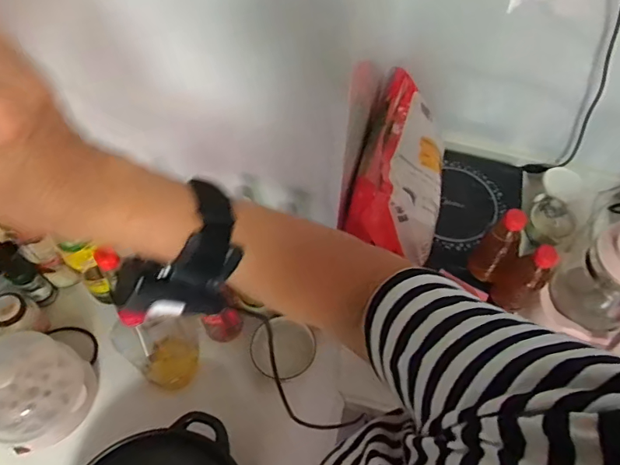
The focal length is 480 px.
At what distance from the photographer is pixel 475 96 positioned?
1007 mm

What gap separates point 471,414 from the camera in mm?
228

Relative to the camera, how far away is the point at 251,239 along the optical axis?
0.317 metres

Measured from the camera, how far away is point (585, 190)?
1.024m

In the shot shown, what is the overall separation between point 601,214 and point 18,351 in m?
1.127

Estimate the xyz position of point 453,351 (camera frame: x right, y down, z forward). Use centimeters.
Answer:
(8.0, 6.6, 26.2)

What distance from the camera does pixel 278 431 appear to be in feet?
2.560

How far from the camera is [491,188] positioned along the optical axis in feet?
3.158

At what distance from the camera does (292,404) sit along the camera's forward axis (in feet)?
2.481

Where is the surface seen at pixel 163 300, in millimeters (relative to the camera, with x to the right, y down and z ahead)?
(-97, 45, 328)

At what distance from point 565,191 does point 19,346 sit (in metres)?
1.039

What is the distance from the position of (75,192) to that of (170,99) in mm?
390

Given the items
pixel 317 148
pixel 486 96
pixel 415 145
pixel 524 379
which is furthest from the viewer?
pixel 486 96

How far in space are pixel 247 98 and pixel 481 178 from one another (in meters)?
0.584

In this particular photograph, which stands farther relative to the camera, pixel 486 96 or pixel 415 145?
pixel 486 96

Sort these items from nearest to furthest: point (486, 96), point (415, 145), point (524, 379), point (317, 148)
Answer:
point (524, 379)
point (317, 148)
point (415, 145)
point (486, 96)

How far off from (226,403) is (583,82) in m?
0.879

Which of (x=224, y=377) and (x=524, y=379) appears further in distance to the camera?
(x=224, y=377)

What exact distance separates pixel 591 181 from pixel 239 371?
0.834 meters

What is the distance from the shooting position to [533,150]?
3.322 ft

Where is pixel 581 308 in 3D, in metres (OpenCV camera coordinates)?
(0.461, 0.129, 0.786)

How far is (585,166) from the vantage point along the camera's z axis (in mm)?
998

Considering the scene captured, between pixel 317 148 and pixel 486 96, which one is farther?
pixel 486 96
